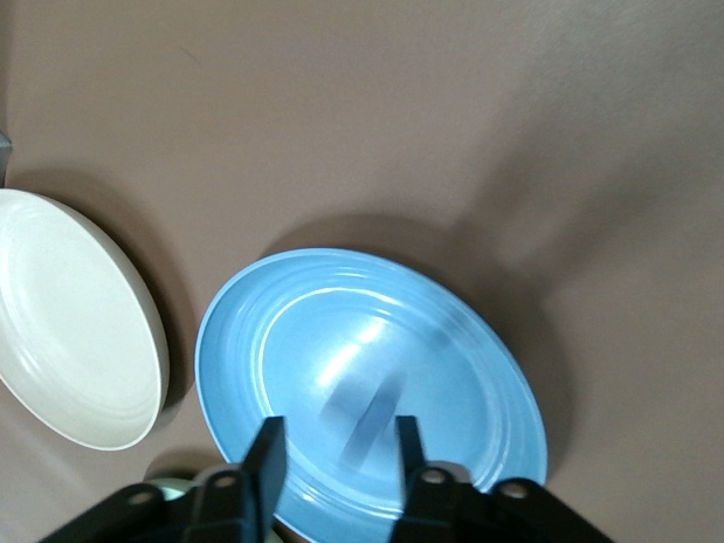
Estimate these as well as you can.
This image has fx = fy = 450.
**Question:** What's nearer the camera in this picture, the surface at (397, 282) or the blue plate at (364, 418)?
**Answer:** surface at (397, 282)

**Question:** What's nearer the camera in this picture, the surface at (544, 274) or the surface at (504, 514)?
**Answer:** surface at (504, 514)

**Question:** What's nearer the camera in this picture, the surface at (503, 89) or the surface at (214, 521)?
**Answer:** surface at (214, 521)

